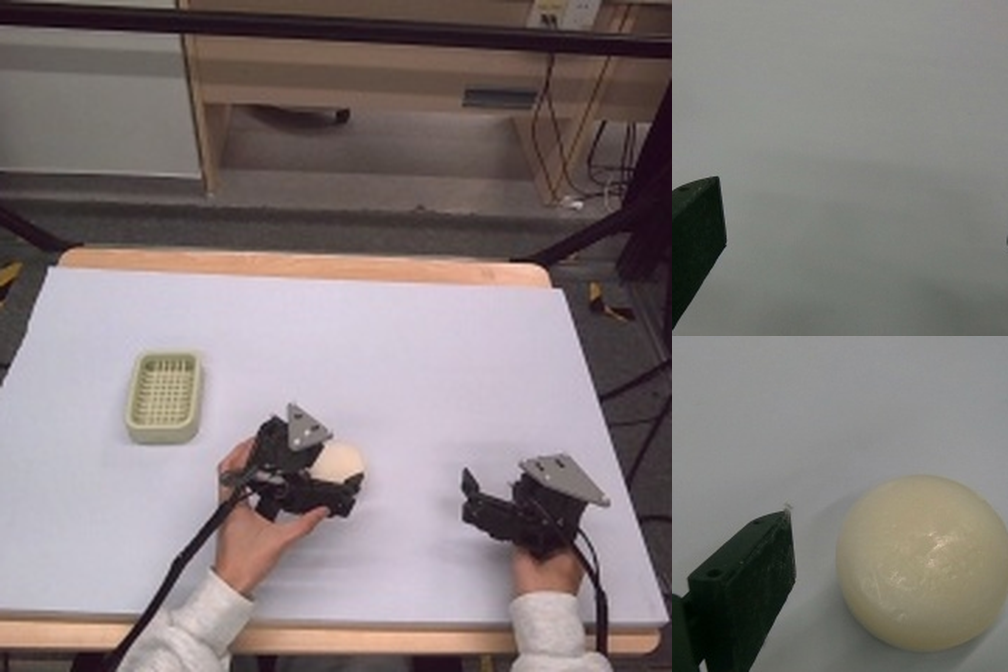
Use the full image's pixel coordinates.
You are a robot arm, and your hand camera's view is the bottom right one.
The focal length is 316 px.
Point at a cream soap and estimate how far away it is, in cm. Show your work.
Location: (926, 561)
Opposite edges: (924, 475), (924, 651)
Size in pixels = 651 - 475 = 176 px
Actual size ~ 6.5 cm
Distance = focal length * actual size / size in pixels = 316 * 6.5 / 176 = 11.7 cm
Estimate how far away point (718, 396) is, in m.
0.195
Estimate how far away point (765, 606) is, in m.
0.078
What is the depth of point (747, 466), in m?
0.167
